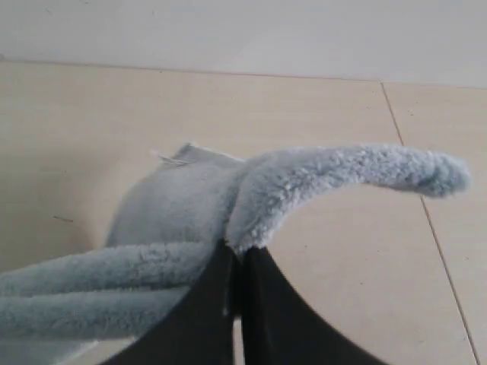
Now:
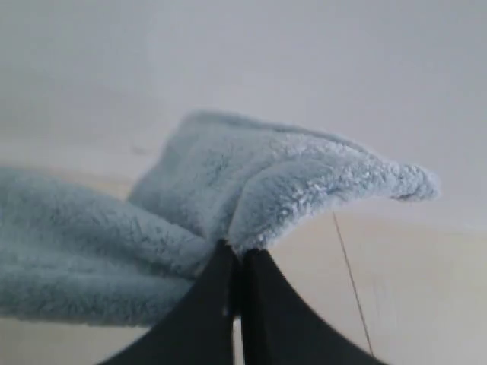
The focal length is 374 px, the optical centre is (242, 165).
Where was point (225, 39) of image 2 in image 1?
out of view
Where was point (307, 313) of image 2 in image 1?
on the gripper
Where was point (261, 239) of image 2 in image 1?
moved
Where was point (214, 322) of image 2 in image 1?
on the gripper
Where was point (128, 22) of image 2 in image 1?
out of view
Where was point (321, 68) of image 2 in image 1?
out of view
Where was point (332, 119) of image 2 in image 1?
out of view
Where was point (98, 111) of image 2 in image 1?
out of view
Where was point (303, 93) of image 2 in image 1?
out of view
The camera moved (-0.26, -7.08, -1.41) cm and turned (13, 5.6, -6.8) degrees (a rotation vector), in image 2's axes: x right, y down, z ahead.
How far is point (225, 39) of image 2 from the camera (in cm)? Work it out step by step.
Match in image 1: out of view, so can't triangulate
Depth ≈ 37.4 cm
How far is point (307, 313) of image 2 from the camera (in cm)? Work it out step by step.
Match in image 1: it moves with the camera, so can't triangulate
Depth ≈ 7.7 cm
